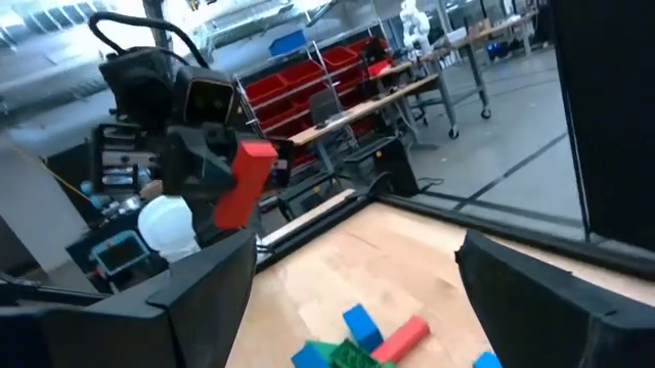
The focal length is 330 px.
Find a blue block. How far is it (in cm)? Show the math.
Location: (364, 331)
Edges: (350, 310), (376, 348)
Size in pixels = √((376 − 350)² + (348 − 310)²) = 46 px
True size ≈ 5.8 cm
Distance from the camera = focal length × true size / size in pixels = 330 × 5.8 / 46 = 41.6 cm
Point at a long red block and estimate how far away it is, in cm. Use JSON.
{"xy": [412, 331], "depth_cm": 38.6}
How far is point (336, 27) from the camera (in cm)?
519.3
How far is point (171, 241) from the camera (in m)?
2.11
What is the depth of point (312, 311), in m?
0.53
